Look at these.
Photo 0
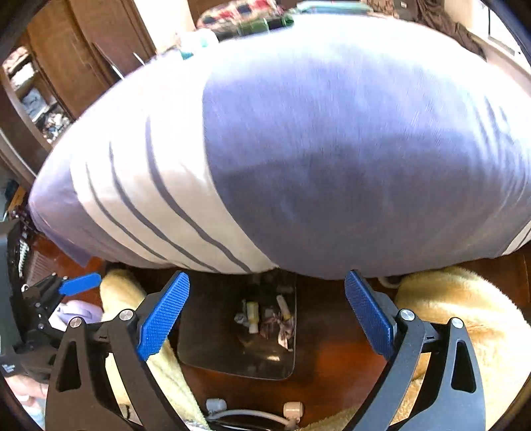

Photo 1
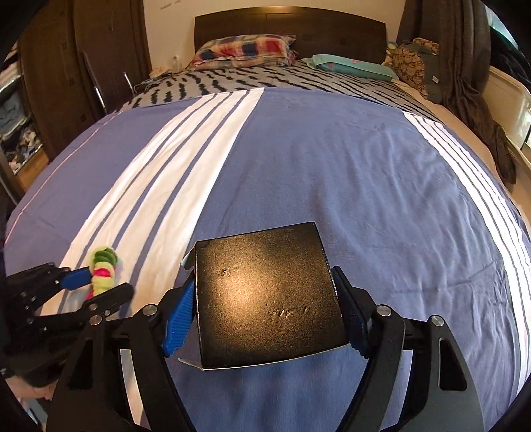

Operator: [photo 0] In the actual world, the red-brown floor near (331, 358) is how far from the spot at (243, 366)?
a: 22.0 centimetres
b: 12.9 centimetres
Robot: a
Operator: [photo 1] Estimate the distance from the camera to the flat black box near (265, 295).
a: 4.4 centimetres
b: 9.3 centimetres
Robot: b
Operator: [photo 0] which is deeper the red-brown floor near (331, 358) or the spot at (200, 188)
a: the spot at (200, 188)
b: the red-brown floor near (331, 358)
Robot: b
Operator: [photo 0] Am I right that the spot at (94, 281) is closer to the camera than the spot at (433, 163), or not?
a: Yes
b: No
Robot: b
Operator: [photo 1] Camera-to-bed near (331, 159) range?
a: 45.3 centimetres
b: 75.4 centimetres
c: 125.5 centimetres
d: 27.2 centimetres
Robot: d
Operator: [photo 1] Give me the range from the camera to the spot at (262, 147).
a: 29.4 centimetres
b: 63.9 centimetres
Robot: a
